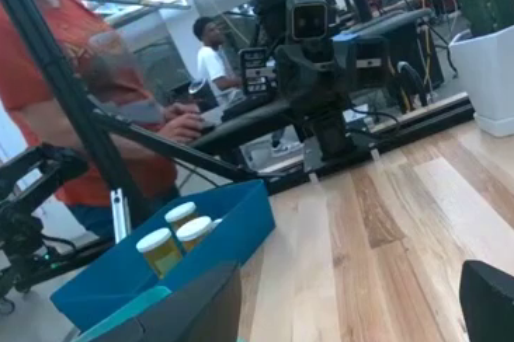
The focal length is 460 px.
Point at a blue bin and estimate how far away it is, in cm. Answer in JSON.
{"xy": [118, 278], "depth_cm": 61.8}
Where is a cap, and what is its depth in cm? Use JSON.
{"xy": [157, 237], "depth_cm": 58.1}
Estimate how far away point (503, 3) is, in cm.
57.9
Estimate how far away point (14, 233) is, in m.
0.822
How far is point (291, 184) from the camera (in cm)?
78.9
